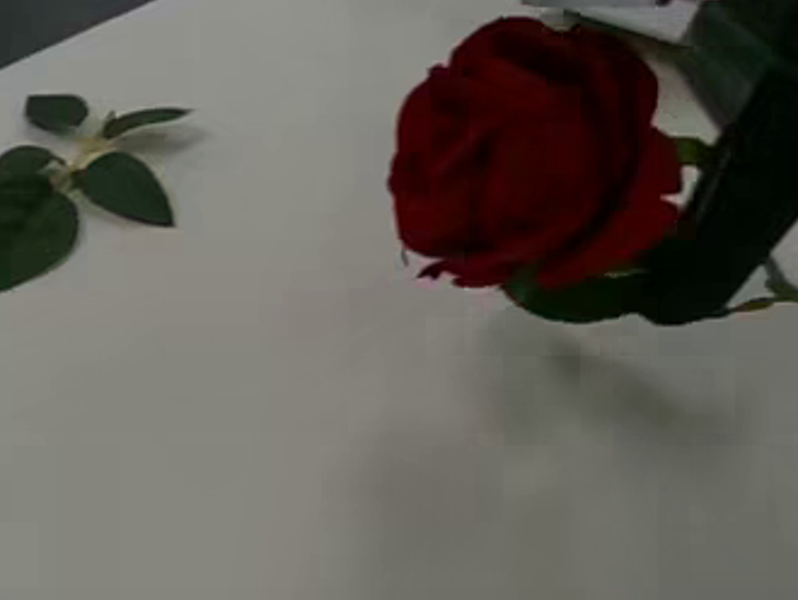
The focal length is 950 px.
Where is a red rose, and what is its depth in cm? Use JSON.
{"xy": [521, 146], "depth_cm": 26.4}
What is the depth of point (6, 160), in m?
0.432
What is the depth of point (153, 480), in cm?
32.2
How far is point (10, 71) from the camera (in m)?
0.509
